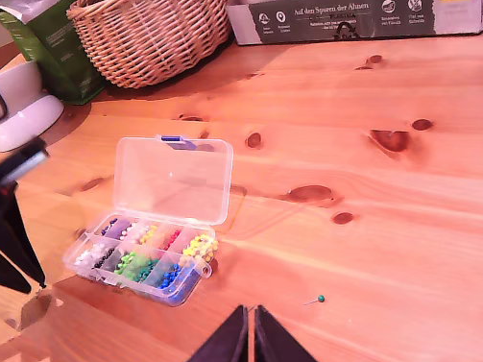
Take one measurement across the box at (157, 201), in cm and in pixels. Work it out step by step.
True size ≈ 12.8 cm
Endpoints: (129, 289), (179, 137)
Size in pixels = √((179 − 129)² + (289 − 137)²) = 160 px
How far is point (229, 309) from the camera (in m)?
0.284
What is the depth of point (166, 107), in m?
0.541
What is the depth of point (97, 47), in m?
0.550
